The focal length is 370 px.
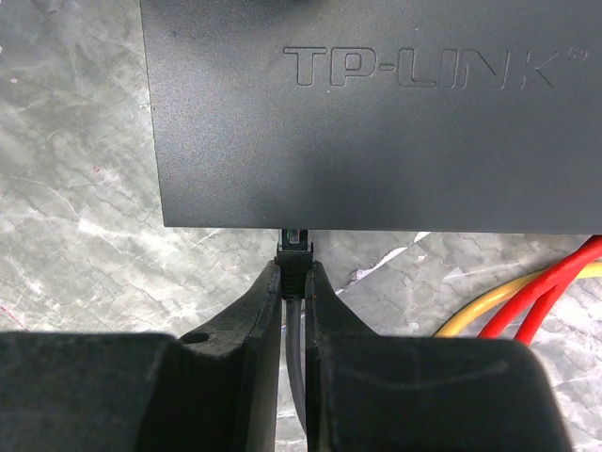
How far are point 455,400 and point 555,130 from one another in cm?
11.1

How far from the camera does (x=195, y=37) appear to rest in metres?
0.103

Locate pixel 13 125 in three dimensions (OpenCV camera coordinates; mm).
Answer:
(-111, -37, 138)

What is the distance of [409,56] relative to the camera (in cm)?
10.7

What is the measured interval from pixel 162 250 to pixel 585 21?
16.1 cm

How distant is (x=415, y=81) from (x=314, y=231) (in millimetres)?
66

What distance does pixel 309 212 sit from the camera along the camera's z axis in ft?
0.396

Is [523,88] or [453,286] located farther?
[453,286]

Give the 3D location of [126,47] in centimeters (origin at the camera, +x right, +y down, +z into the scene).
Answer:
(-6.4, -6.2, 12.9)

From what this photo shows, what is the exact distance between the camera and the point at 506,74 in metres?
0.108

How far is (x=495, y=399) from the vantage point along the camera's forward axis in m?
0.030

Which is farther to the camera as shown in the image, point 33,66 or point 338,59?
point 33,66

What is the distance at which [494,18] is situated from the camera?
0.104 m

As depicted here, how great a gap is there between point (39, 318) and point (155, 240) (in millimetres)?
69

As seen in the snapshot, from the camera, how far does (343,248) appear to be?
5.88 inches

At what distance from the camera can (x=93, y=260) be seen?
0.154 meters

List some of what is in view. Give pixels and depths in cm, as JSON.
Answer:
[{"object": "switch", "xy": [376, 114], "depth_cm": 11.1}, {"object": "black plug", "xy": [294, 251], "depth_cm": 13.2}]

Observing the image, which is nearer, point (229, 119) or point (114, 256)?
point (229, 119)
